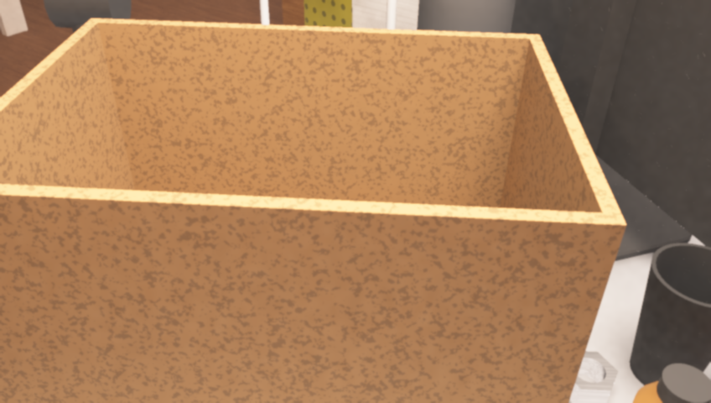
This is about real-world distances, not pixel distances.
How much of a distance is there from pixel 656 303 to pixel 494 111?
0.679ft

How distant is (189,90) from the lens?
57.6cm

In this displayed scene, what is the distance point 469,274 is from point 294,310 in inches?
4.06

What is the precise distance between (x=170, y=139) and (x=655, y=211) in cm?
50.8

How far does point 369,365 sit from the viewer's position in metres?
0.40

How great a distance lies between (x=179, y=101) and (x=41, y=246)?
25.3cm

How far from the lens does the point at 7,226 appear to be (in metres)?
0.35

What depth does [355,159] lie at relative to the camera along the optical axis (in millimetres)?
606

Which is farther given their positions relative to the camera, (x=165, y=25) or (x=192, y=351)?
(x=165, y=25)

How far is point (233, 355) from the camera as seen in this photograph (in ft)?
1.31

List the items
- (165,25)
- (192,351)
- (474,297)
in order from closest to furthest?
1. (474,297)
2. (192,351)
3. (165,25)

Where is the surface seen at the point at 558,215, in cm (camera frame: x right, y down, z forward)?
(10.4, 0.7, 33.0)

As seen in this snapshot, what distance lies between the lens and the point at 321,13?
77.4 cm

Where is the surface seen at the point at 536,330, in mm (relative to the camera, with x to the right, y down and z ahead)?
(104, 74, 371)

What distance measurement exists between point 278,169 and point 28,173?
0.23m

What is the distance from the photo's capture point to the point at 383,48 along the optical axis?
542 mm

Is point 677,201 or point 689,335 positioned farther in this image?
point 677,201

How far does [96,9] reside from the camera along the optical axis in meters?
0.69

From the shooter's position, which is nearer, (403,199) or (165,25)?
(165,25)

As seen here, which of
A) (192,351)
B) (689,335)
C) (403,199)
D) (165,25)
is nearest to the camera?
(192,351)

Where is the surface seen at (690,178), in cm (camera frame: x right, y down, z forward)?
(28.5, -2.0, 54.8)

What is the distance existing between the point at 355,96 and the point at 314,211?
0.844ft

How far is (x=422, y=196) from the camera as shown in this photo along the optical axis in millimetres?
626
